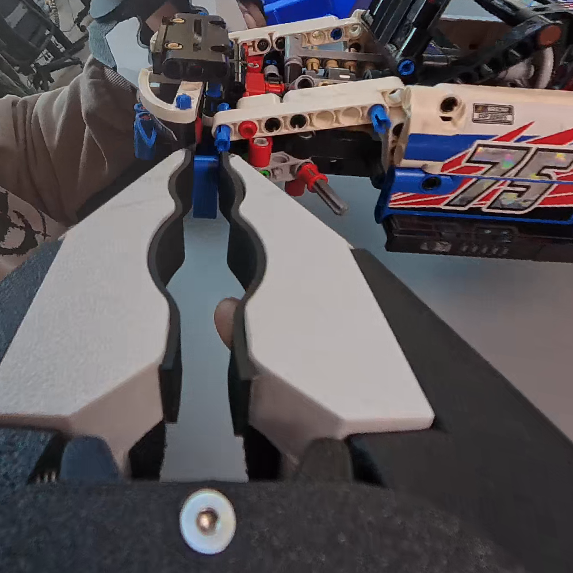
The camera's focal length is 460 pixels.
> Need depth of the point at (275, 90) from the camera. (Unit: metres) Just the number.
0.160
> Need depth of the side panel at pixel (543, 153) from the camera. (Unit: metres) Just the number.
0.148
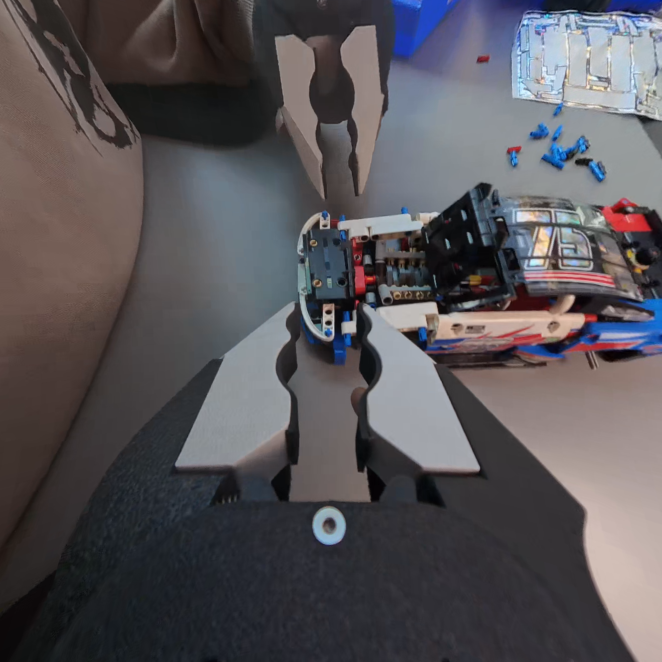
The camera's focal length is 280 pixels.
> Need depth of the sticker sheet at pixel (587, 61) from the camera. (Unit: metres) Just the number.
0.343
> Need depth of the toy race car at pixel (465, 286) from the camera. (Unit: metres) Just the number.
0.172
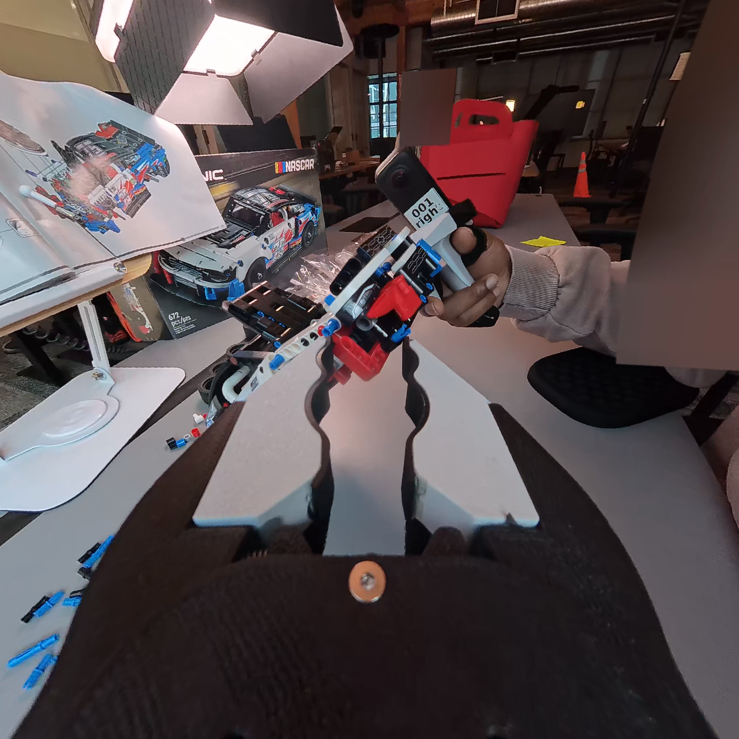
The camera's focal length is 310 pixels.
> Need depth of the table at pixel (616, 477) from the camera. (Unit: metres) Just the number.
0.294
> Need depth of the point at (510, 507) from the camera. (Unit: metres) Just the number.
0.065
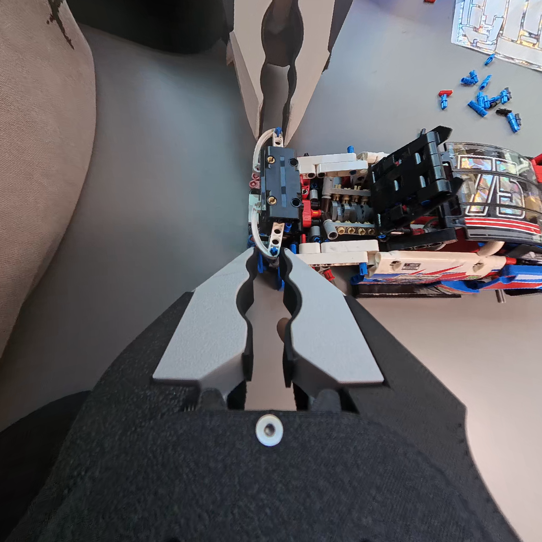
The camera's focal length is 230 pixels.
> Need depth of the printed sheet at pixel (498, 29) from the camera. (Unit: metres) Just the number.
0.299
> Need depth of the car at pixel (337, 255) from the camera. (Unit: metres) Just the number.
0.156
